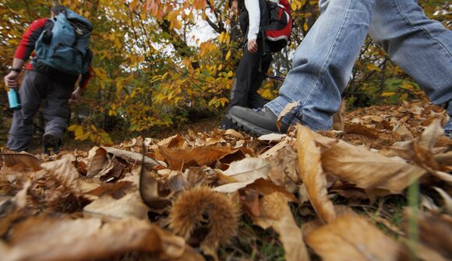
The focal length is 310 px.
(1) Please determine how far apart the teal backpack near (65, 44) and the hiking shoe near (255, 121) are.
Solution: 181.7 cm.
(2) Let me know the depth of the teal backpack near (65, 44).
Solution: 227.2 cm.
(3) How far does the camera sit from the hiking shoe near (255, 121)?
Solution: 116.0 cm.
